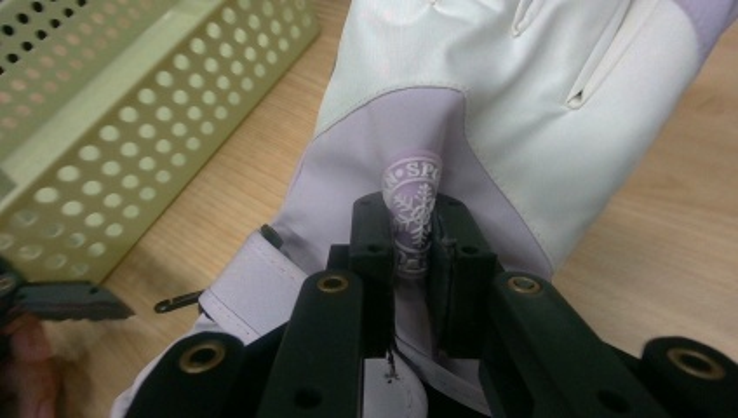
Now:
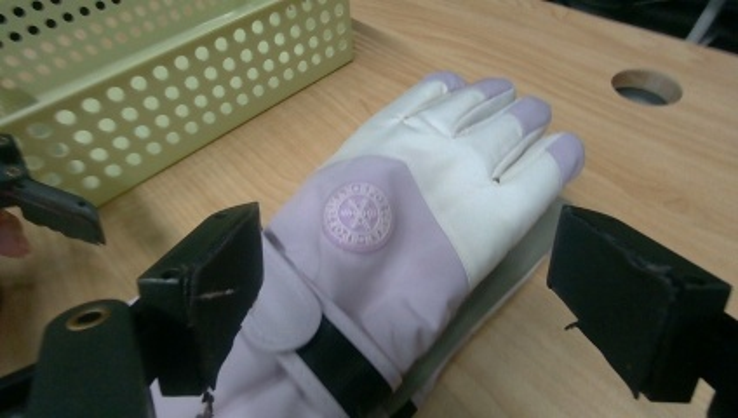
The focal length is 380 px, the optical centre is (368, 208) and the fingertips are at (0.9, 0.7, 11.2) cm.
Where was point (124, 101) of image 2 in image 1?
[101, 157]
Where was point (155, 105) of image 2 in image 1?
[134, 149]
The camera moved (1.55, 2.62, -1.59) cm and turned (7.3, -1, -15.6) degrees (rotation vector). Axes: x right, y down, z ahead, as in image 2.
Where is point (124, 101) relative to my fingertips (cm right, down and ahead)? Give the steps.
Match in image 1: (101, 157)
Lens distortion: small
With the camera's turn undone = (101, 157) rotated by (-7.3, 1, 15.6) degrees = (132, 139)
Parallax in y = 139 - 101 = 38 px
Pixels from centre = 139 - 208 = -69 px
Depth = (focal length · move down - pixels from centre · move ahead) / parallax = (380 · 2.62 - (-69) · (-1.59)) / 38 = (995.6 - 109.71) / 38 = 885.89 / 38 = 23.3 cm
Right of the camera = (x - centre x) · depth / focal length = (124 - 368) · 23.3 / 380 = -15.0 cm
Down from the camera = (y - centre y) · depth / focal length = (101 - 208) · 23.3 / 380 = -6.6 cm
Offset = (right, down, depth) - fingertips = (-15.0, -6.6, 23.3) - (0.9, 0.7, 11.2) = (-15.9, -7.3, 12.1) cm
Is that point where the fingertips would close? no
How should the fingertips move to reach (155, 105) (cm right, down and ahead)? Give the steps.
Match in image 1: (134, 149)
Lens distortion: small
With the camera's turn undone = (134, 149) rotated by (-7.3, 1, 15.6) degrees = (165, 140)
Parallax in y = 140 - 105 = 35 px
Pixels from centre = 140 - 208 = -68 px
Depth = (focal length · move down - pixels from centre · move ahead) / parallax = (380 · 2.62 - (-68) · (-1.59)) / 35 = (995.6 - 108.12) / 35 = 887.48 / 35 = 25.4 cm
Right of the camera ≈ -14.4 cm
Down from the camera ≈ -7.0 cm
Offset = (right, down, depth) - fingertips = (-14.4, -7.0, 25.4) - (0.9, 0.7, 11.2) = (-15.3, -7.7, 14.2) cm
Is that point where the fingertips would close? no
